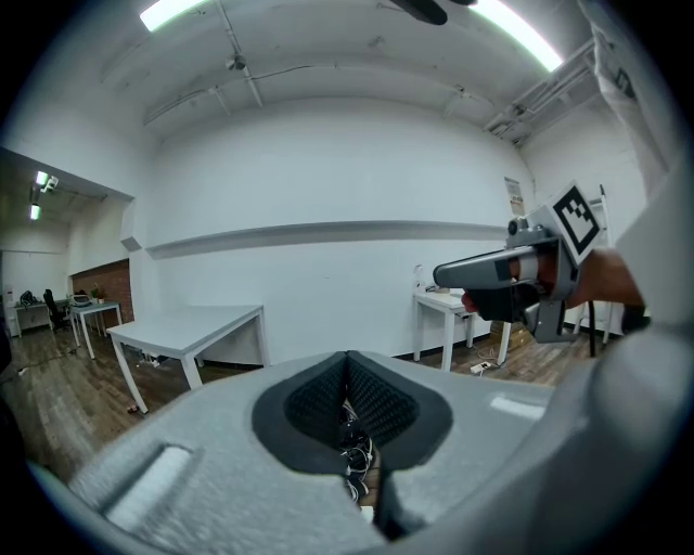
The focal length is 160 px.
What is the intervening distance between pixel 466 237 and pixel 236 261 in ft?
8.527

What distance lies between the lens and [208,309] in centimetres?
132.6

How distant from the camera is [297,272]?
155.7 centimetres

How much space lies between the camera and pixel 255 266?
5.009 ft

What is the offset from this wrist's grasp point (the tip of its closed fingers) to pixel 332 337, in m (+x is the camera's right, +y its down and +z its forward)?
(-0.150, 0.597, 1.485)

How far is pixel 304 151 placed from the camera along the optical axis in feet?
4.497

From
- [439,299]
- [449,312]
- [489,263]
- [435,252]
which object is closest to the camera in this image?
[489,263]

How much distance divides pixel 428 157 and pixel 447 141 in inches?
18.43

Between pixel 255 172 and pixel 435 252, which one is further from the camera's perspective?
pixel 435 252

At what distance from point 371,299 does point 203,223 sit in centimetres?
190.0

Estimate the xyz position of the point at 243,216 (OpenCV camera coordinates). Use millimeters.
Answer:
(-972, -546, 1355)

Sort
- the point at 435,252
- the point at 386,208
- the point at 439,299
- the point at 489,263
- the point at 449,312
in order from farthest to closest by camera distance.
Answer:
1. the point at 435,252
2. the point at 386,208
3. the point at 439,299
4. the point at 449,312
5. the point at 489,263

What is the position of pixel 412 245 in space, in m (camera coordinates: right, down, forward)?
(0.691, -0.296, 1.625)

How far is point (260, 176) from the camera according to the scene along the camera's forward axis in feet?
4.431

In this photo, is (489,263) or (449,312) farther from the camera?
(449,312)

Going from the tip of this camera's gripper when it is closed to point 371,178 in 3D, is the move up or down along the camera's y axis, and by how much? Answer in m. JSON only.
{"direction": "up", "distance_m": 0.971}

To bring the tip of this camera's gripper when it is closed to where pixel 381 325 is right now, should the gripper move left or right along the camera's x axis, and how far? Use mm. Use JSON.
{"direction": "right", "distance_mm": 351}

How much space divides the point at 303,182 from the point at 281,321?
137.1cm

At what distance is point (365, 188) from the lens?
1429mm

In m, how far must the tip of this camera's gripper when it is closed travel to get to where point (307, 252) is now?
1.521

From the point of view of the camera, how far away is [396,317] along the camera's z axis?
1.629m

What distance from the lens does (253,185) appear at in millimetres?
1349

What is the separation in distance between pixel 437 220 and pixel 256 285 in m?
1.951

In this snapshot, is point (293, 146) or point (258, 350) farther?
point (258, 350)

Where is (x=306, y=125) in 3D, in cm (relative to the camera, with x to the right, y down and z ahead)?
(-42.4, -158.3, 135.8)

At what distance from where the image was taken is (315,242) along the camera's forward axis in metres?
1.559

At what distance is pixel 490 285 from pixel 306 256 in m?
1.534
